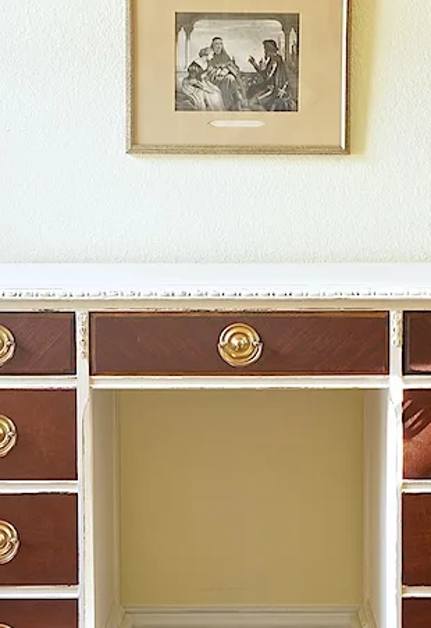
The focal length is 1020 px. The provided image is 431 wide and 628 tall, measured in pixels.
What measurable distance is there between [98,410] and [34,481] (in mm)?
254

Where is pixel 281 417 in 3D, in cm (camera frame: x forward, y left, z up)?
(268, -17, -27)

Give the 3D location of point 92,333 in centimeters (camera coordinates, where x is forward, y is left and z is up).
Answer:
(210, 25, -4)

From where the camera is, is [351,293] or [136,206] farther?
[136,206]

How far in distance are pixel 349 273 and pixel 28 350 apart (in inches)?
29.2

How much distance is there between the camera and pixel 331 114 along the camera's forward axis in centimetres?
257

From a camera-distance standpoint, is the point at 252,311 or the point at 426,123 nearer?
the point at 252,311

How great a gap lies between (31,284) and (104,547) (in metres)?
0.70

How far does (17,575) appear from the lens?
214 cm

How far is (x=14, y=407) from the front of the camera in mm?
2117

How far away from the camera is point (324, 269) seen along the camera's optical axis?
2428 millimetres

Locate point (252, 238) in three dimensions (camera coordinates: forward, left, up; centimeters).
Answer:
(263, -10, 19)

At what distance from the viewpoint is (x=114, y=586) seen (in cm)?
263

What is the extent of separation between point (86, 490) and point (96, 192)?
84cm

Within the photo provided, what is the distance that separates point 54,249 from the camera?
2.64 meters

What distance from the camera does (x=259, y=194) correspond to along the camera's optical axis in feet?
8.58

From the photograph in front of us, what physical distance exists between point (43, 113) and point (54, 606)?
47.6 inches

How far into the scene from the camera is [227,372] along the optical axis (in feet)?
6.91

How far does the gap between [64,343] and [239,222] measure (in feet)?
2.32

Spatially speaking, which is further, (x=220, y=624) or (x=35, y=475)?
(x=220, y=624)

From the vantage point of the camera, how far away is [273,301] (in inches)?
82.0
